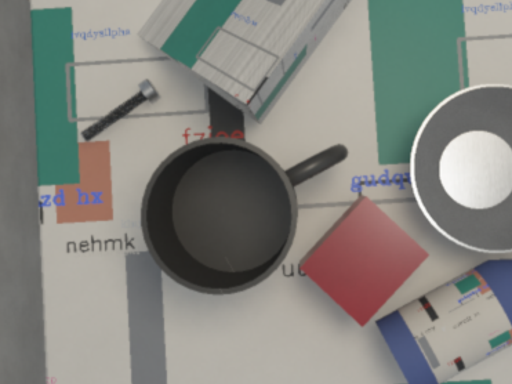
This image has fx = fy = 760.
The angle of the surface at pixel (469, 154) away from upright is 90°.
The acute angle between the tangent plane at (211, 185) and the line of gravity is 90°.
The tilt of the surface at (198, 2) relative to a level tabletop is 49°.
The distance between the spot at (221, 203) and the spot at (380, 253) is 4 inches.
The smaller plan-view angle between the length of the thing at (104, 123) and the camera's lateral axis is 35°.
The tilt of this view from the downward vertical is 3°.
